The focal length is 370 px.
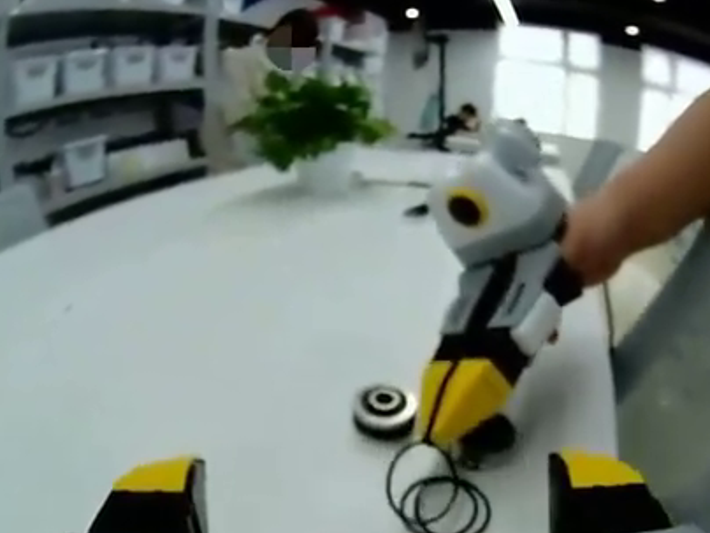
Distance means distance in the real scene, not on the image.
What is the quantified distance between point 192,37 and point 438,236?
2.668m

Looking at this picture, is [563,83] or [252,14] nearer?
[252,14]

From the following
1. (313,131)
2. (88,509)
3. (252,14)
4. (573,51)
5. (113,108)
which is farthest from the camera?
(573,51)

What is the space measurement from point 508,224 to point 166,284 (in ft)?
1.354

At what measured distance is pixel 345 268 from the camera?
1.565 feet

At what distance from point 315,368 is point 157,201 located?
87.2 cm

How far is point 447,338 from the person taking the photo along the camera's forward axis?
22.3 centimetres

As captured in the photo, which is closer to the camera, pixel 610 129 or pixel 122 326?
pixel 122 326

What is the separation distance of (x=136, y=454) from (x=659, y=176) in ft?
1.416

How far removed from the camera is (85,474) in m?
0.173

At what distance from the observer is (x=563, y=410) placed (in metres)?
0.231

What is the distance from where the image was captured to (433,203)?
0.786ft

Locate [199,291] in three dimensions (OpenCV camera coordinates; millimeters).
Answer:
(-187, 28, 422)

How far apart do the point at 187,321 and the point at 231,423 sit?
0.161 metres

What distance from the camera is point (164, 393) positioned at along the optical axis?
10.15 inches

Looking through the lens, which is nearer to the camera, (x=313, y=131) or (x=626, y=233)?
(x=626, y=233)

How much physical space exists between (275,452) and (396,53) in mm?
5253

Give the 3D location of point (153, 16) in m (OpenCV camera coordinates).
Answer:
(-1.273, -1.582, 1.704)

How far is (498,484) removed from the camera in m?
0.182

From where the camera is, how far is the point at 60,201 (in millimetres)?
1578

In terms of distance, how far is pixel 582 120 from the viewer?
379.2 centimetres

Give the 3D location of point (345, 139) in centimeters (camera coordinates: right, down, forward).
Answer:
(-2.3, -28.6, 81.1)

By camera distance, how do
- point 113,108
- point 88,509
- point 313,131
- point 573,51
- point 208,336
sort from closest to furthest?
point 88,509, point 208,336, point 313,131, point 113,108, point 573,51
